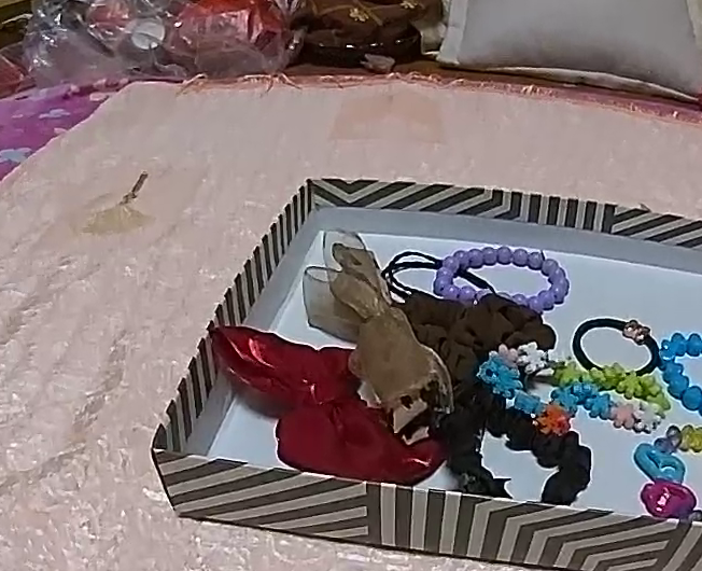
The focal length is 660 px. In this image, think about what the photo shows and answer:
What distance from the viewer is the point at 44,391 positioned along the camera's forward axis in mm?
308

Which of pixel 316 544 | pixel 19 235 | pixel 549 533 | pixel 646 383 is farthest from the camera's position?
pixel 19 235

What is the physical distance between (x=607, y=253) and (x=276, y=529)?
0.26 meters

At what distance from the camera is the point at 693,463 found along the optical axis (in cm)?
24.6

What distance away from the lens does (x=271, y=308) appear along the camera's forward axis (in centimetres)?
33.6

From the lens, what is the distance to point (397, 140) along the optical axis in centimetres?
56.1

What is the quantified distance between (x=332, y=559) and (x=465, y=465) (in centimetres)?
6.4

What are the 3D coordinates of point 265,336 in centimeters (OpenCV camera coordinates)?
(-3.6, 2.1, 27.8)

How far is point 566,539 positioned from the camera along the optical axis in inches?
7.73

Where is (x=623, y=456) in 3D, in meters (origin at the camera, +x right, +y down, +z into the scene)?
(0.114, 0.067, 0.252)

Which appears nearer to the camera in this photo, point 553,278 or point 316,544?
point 316,544

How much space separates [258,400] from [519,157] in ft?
1.11

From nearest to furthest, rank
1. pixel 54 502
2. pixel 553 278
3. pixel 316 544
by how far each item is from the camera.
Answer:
pixel 316 544 → pixel 54 502 → pixel 553 278

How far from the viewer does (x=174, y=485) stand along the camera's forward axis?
22.5 centimetres

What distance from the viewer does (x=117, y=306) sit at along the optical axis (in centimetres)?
36.6

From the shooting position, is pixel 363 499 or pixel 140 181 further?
pixel 140 181

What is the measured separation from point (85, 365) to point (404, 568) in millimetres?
199

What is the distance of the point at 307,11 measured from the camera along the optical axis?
93.2 centimetres

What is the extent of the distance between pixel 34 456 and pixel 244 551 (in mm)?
117

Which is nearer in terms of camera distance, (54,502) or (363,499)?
(363,499)

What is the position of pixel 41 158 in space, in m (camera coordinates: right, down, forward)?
(-0.290, -0.134, 0.579)

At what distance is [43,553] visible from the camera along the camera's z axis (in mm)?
223

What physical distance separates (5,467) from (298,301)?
171mm
